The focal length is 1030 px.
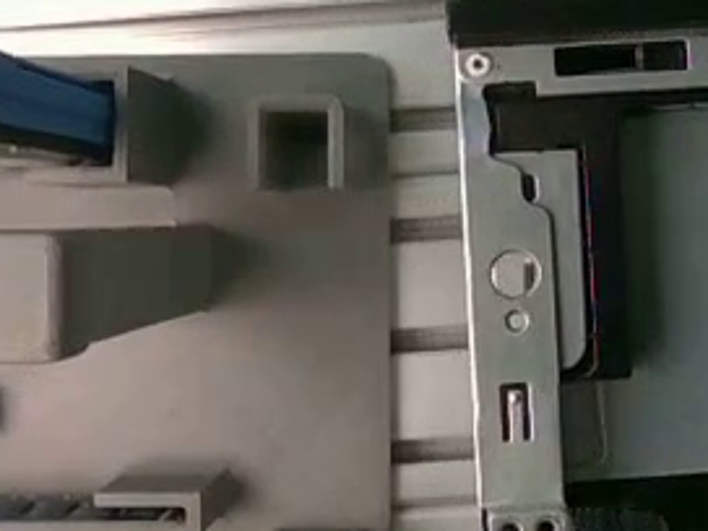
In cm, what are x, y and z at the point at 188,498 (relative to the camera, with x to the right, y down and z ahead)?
(-5.3, 7.6, 36.3)

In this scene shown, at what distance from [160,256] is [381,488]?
4.63 inches

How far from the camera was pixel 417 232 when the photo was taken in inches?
14.81

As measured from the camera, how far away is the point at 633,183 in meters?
0.208

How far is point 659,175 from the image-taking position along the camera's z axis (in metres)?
0.207

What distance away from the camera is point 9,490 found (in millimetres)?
399

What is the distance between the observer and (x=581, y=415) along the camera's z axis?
0.697 feet

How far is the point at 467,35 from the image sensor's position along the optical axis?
20.1cm

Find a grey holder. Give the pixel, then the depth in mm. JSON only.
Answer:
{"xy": [102, 389], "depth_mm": 391}

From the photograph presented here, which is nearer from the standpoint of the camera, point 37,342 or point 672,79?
point 672,79

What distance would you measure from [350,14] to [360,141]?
4.8 cm

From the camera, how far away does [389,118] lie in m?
0.373

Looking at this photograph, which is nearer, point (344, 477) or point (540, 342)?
point (540, 342)

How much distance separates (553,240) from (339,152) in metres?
0.146

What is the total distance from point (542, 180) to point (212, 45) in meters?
0.215

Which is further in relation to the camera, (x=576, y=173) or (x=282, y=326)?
(x=282, y=326)

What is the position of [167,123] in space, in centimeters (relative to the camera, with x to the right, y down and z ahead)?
(-6.4, -5.0, 37.4)

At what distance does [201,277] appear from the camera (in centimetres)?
37.2
